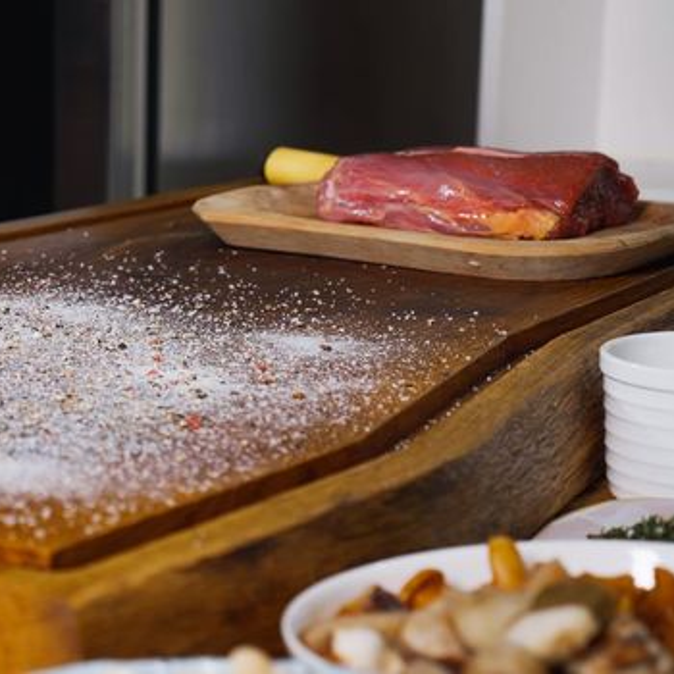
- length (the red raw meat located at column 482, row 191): 0.19m
